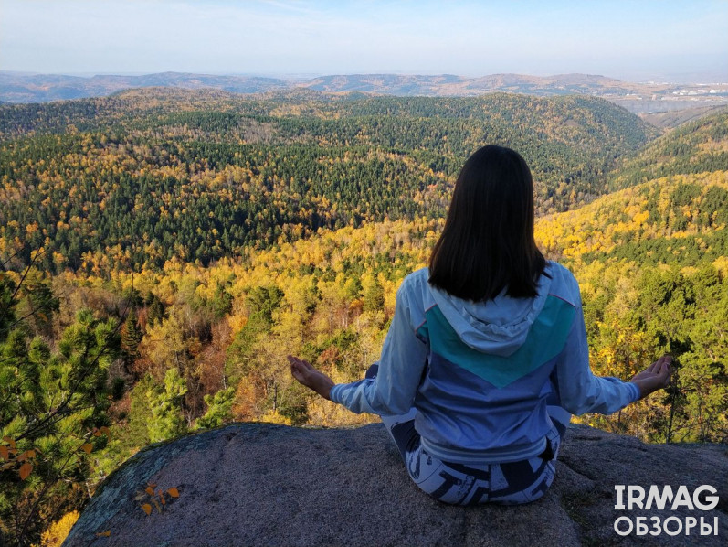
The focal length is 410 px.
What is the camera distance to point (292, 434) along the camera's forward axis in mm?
4527

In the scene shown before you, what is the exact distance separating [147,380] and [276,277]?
42.7 meters

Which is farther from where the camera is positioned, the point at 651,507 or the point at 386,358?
the point at 651,507

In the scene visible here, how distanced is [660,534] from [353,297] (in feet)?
136

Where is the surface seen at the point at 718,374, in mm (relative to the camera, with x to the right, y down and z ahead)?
(11745, 3355, 13581)

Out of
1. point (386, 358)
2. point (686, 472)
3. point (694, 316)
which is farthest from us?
point (694, 316)

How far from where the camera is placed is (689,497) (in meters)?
3.07

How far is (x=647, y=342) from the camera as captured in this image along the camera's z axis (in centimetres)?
1592

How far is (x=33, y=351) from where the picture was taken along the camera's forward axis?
248 inches

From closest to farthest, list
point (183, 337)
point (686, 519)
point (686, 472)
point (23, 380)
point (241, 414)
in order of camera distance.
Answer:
point (686, 519) → point (686, 472) → point (23, 380) → point (241, 414) → point (183, 337)

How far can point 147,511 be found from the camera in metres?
3.31

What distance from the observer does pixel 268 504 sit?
3206 millimetres

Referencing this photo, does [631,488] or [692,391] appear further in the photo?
[692,391]

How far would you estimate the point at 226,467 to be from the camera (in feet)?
12.5

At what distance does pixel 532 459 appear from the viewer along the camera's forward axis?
246cm

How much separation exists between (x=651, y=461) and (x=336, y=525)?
2835mm

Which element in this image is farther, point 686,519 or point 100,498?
point 100,498

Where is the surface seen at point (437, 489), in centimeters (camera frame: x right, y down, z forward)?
(48, 142, 270)

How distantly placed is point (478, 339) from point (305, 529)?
6.60 feet

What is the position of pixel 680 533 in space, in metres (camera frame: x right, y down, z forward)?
(2.06, 1.70, 2.67)

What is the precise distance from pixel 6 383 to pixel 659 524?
6.98m

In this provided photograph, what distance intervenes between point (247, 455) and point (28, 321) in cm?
466

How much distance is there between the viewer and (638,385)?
2584 millimetres
